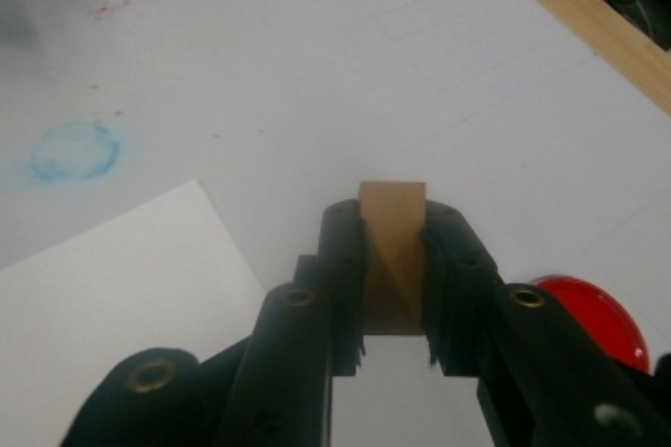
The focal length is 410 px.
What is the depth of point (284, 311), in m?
0.069
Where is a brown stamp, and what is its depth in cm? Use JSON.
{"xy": [392, 252], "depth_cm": 9.5}
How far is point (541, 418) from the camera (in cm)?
5.2
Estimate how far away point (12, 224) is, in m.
0.221
